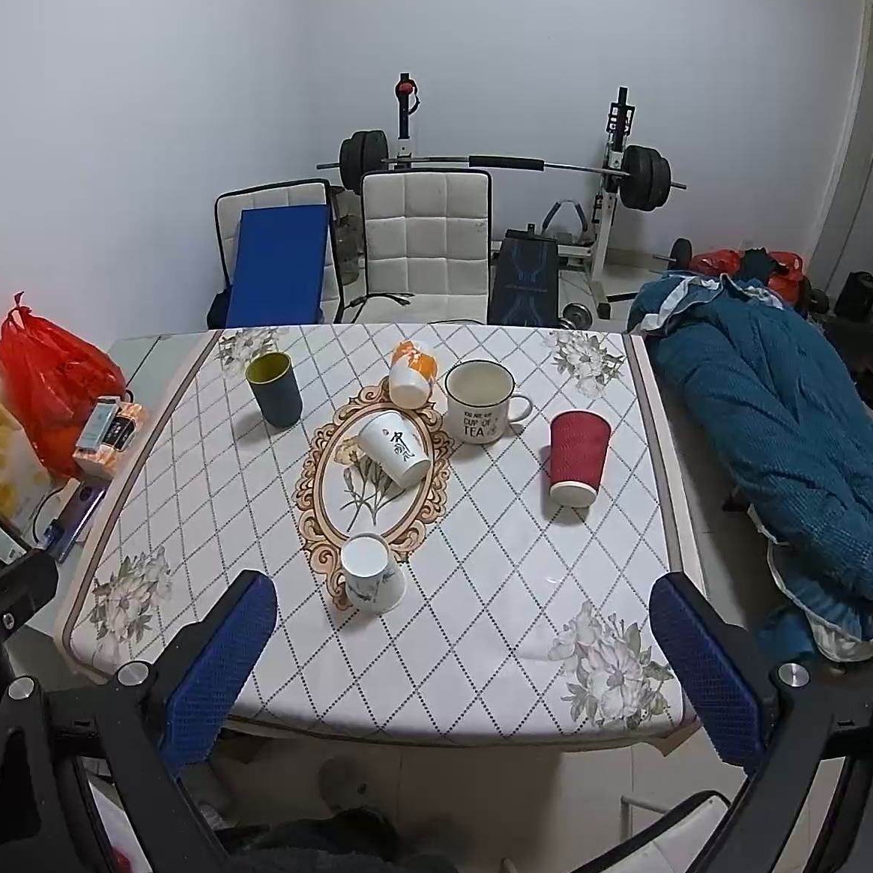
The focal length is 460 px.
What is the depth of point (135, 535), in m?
0.554
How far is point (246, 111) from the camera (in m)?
1.214
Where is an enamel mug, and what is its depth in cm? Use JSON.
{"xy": [479, 402], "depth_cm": 60.9}
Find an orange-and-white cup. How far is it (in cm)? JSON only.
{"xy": [411, 374], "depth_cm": 67.4}
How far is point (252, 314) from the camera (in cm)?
123.1
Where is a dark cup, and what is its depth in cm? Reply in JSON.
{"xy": [275, 389], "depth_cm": 62.4}
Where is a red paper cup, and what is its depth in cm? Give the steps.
Position in the image: (575, 457)
Endpoints: (564, 507), (584, 411)
Size in the image = √((584 - 564)² + (507 - 411)²) = 98 px
Actual size ≈ 13.1 cm
Depth = focal length × actual size / size in the image = 460 × 13.1 / 98 = 61.5 cm
